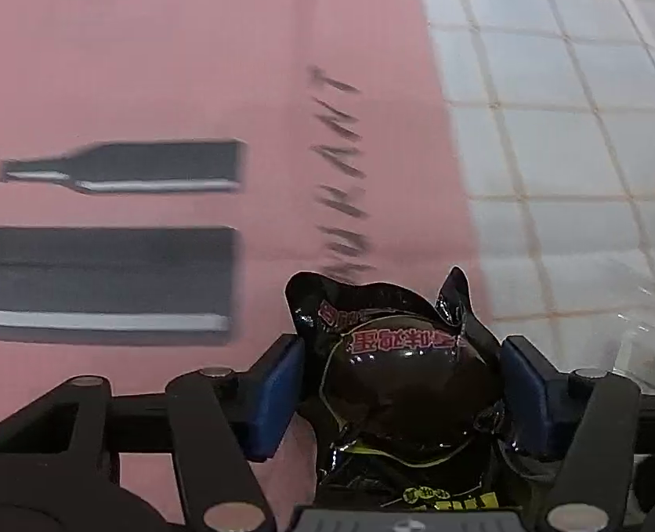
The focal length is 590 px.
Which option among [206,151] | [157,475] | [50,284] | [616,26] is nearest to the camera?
[157,475]

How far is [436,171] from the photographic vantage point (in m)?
0.216

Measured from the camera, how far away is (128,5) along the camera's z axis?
0.249m

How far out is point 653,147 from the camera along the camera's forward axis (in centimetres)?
22.9

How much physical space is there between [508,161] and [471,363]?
0.365 feet

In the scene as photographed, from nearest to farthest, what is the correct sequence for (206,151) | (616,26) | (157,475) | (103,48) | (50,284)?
(157,475), (50,284), (206,151), (103,48), (616,26)

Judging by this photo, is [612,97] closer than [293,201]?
No

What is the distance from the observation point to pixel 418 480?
0.133 metres

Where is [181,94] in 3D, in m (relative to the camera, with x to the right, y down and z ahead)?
(-0.061, -0.068, 0.225)

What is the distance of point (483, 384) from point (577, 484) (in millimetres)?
71

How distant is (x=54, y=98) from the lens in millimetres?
221

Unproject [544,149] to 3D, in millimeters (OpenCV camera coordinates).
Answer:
(89, -47, 224)

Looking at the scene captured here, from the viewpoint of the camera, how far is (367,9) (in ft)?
0.840

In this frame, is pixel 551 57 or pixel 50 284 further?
pixel 551 57

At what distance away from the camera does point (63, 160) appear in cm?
20.8

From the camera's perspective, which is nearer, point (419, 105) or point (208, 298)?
point (208, 298)

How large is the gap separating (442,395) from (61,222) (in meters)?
0.145

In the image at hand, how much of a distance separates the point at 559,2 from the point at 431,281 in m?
0.188

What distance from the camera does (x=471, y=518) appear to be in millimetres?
62

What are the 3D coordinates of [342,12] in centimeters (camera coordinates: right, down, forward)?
(0.5, -11.7, 25.3)

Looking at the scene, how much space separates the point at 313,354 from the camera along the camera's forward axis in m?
0.150

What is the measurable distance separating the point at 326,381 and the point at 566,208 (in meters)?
0.124

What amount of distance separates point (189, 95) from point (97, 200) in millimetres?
59
